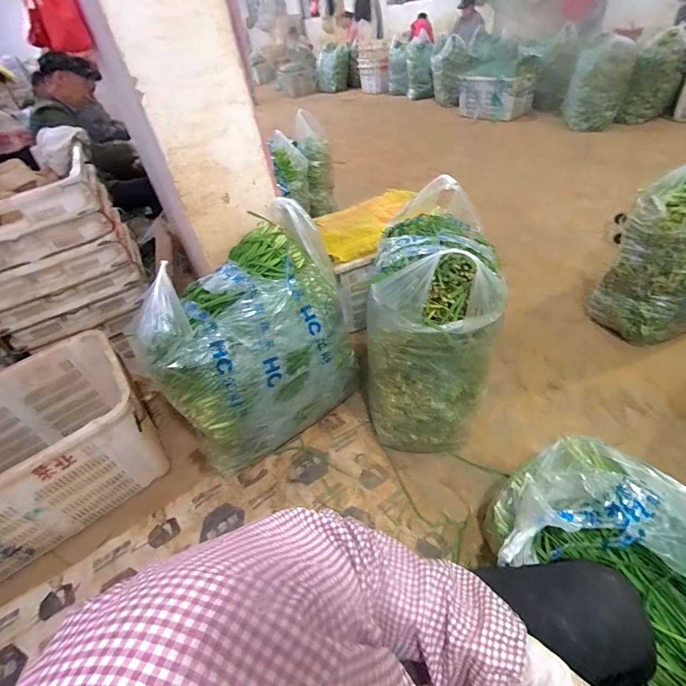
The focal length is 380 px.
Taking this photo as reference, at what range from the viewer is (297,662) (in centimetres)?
18.6

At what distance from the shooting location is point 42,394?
50.77 inches

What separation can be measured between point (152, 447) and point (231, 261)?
2.014ft

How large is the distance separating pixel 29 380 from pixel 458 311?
1.36 meters

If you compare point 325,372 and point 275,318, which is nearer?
point 275,318

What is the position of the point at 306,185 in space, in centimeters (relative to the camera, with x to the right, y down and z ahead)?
(-20.2, -87.4, 211.8)

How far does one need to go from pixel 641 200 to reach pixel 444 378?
2.975ft

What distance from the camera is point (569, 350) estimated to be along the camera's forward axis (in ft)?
4.66

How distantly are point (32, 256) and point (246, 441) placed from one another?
0.88m

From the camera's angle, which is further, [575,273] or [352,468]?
[575,273]

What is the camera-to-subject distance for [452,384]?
40.00 inches

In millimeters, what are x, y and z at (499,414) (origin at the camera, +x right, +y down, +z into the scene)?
(550, 252, 1338)

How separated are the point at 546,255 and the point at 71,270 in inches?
81.61

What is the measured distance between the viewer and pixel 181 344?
90.1 cm

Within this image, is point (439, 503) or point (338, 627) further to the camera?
point (439, 503)

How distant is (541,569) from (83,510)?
1191 millimetres

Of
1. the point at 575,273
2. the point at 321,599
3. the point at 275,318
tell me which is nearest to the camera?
the point at 321,599

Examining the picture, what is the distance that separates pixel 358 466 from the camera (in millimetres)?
1154

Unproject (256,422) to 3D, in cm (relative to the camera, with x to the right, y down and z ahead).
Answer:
(-25.0, 23.0, 109.8)

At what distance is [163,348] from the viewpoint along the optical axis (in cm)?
89.1

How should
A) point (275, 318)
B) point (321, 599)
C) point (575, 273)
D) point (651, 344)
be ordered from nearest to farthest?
1. point (321, 599)
2. point (275, 318)
3. point (651, 344)
4. point (575, 273)

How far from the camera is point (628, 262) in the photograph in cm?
128.5

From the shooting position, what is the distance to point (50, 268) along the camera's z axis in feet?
4.04
